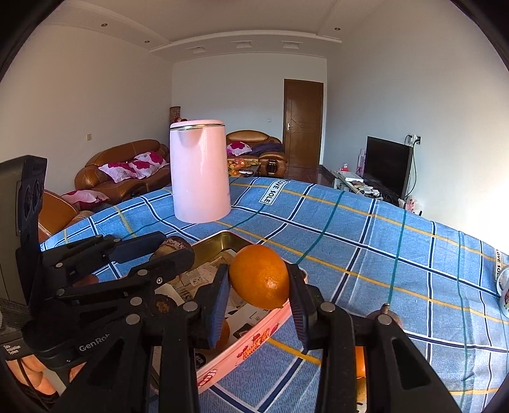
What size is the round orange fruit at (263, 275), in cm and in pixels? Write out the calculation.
Actual size ≈ 3.2 cm
Edges: (242, 299), (279, 257)
Size in the image = √((279 − 242)² + (299 − 257)²) = 56 px
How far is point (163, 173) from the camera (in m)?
2.388
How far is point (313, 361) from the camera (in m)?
0.152
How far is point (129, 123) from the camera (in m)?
2.580
